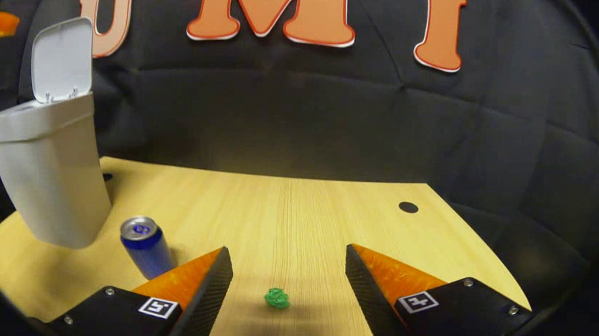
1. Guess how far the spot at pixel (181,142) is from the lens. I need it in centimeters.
Roughly 53.7 cm from the viewpoint.
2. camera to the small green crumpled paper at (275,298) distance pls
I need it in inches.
About 10.3 in.
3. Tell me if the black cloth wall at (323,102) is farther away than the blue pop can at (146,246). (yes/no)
yes
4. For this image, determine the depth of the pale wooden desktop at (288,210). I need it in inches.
Depth: 18.7 in.
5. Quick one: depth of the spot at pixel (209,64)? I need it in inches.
That's 16.4 in.
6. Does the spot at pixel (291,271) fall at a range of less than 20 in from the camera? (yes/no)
yes
